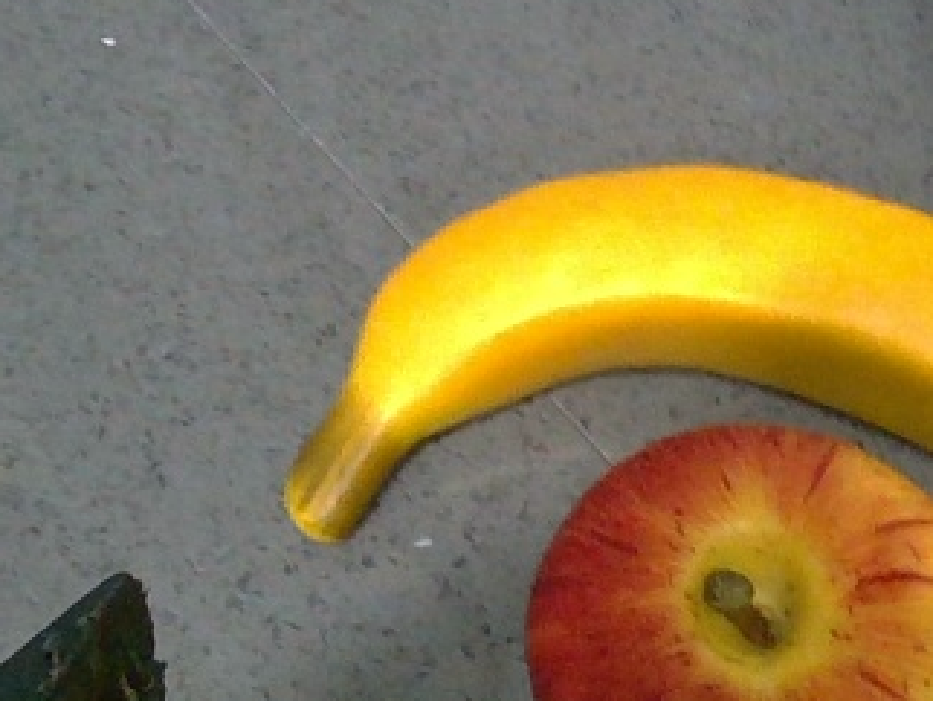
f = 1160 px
end-effector offset to the red apple located at column 769, row 670: 2.5 centimetres right, 4.1 centimetres down and 3.1 centimetres forward
